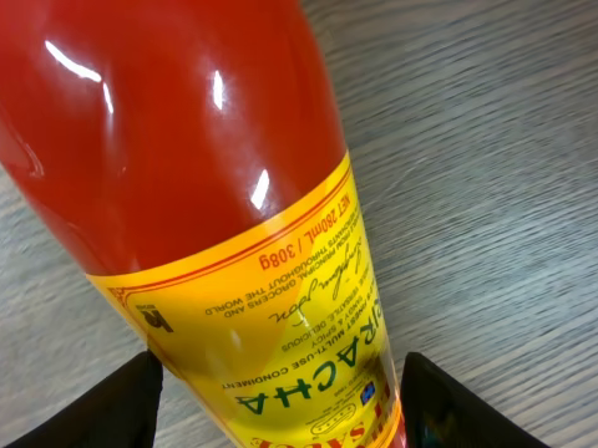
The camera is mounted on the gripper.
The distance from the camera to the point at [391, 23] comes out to twelve centimetres.
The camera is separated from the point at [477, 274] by fifteen centimetres.
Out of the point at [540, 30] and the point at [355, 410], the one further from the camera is the point at [540, 30].
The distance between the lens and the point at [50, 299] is twelve centimetres.
